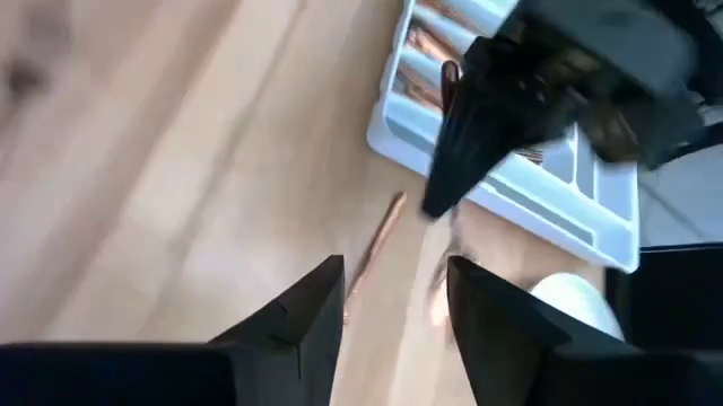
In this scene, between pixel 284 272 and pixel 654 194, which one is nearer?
pixel 284 272

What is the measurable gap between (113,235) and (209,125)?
0.098m

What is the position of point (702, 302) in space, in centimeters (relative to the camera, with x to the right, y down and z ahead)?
(105.6, 30.4, 112.7)

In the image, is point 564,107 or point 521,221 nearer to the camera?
point 564,107

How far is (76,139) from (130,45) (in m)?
0.077

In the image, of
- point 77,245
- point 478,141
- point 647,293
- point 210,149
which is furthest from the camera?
point 647,293

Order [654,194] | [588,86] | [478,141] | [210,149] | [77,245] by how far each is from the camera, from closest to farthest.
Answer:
[588,86], [478,141], [77,245], [210,149], [654,194]

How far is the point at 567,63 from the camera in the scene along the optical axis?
5.94 inches

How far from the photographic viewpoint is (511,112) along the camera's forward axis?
0.178 m

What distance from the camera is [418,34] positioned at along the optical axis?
0.374 meters

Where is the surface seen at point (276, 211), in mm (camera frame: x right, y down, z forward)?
(-66, 5, 280)

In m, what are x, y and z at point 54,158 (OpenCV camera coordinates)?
(-0.185, -0.028, 0.217)

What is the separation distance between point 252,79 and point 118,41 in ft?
0.300

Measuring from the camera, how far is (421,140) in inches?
14.29

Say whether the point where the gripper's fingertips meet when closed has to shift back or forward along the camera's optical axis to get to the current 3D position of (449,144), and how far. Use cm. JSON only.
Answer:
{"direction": "forward", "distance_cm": 8.1}

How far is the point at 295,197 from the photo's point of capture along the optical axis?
0.290 meters

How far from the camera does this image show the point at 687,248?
125.3 cm

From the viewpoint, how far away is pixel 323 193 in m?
0.303

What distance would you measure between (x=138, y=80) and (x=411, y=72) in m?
0.237

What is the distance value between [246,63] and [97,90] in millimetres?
105

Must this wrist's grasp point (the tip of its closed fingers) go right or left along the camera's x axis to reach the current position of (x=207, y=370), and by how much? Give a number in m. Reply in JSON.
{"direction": "left", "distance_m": 0.025}

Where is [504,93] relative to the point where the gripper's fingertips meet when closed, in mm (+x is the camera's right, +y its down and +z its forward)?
(57, -72, 66)

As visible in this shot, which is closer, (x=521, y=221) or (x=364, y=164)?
(x=364, y=164)

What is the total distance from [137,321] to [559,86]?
0.871ft

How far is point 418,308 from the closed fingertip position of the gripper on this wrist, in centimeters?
23.3

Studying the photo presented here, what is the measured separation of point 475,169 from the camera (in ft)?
0.626

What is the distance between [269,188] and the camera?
0.281 metres
